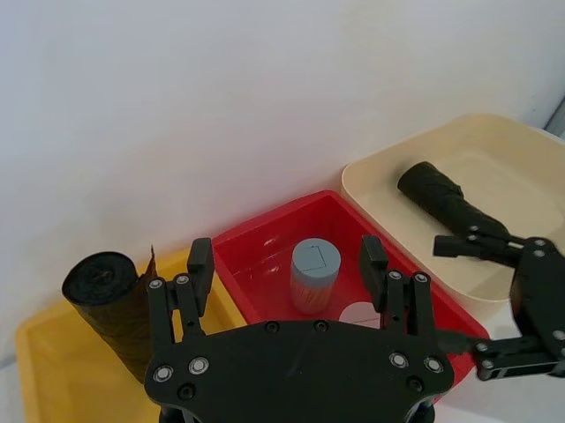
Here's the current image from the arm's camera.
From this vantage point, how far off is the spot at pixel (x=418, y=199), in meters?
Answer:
In camera coordinates, the spot at pixel (x=418, y=199) has a depth of 0.52 m.
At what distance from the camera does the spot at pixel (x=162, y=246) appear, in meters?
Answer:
The depth of the spot at pixel (x=162, y=246) is 0.39 m.
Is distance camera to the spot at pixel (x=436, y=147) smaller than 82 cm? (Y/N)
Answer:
Y
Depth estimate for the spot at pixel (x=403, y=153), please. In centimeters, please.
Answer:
From where the picture was taken, the spot at pixel (x=403, y=153) is about 53 cm away.
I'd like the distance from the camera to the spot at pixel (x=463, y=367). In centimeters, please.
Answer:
The distance between the lens and the spot at pixel (x=463, y=367) is 30 cm.
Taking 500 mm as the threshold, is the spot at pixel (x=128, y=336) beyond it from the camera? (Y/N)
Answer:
N
